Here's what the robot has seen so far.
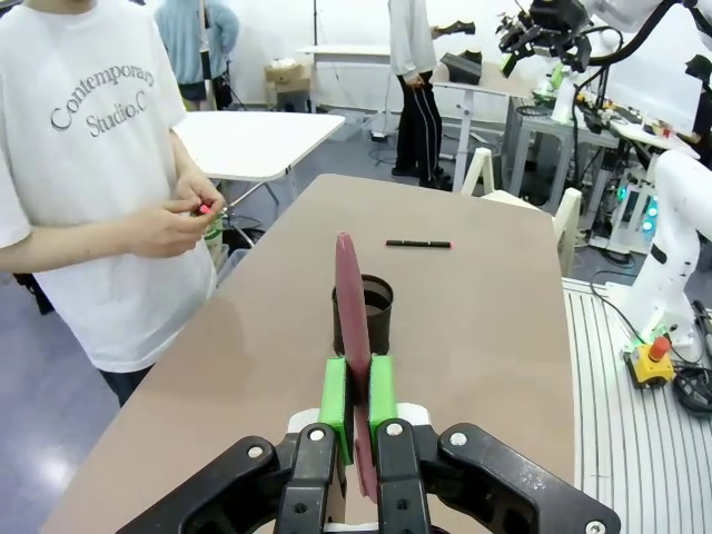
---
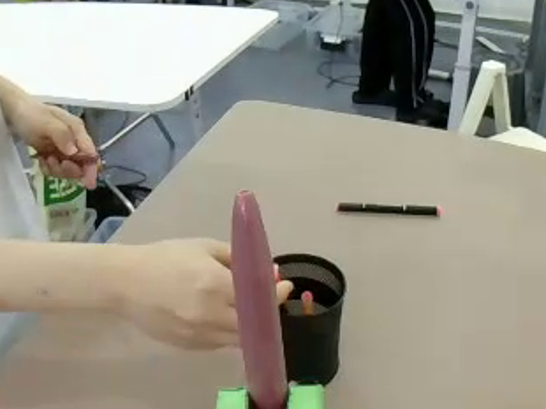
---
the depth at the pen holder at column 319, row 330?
approx. 53.1 cm
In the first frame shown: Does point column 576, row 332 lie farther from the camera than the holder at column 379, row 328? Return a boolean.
true
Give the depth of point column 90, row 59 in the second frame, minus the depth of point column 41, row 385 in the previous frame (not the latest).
-22.8 cm
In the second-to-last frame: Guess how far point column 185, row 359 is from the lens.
approx. 55.9 cm
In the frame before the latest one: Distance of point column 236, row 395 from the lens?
approx. 51.5 cm
